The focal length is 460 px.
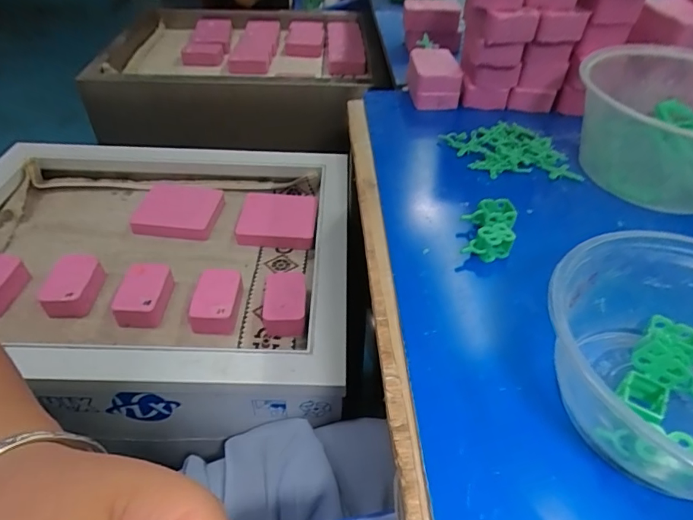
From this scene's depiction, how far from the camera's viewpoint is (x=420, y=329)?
266 millimetres

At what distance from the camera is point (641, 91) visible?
0.42m

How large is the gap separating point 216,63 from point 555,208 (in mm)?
706

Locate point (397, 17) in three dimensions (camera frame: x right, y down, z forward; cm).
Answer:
(7.9, -37.8, 71.6)

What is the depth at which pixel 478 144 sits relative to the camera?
416 millimetres

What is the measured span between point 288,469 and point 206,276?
0.23m

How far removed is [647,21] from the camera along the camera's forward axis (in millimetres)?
420

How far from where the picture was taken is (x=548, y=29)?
41.2 centimetres

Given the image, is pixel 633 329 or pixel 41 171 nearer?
pixel 633 329

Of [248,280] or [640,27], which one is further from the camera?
[248,280]

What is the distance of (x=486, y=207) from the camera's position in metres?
0.33

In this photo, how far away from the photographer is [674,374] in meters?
0.23

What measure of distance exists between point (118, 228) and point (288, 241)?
0.22 meters

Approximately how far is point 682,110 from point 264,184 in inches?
20.13

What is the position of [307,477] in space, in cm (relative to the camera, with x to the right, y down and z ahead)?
(-3.2, 17.9, 37.7)

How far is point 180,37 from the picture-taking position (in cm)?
92.5

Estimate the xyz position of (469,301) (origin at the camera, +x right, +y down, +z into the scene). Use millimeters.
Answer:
(77, 26, 285)

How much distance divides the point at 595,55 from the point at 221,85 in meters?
0.56

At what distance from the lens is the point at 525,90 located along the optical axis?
1.513ft

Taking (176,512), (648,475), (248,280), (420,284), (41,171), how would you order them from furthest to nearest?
1. (41,171)
2. (248,280)
3. (420,284)
4. (648,475)
5. (176,512)

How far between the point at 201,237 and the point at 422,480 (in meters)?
0.47

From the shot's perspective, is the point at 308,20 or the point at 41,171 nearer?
the point at 41,171

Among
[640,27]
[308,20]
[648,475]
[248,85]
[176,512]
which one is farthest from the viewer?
[308,20]
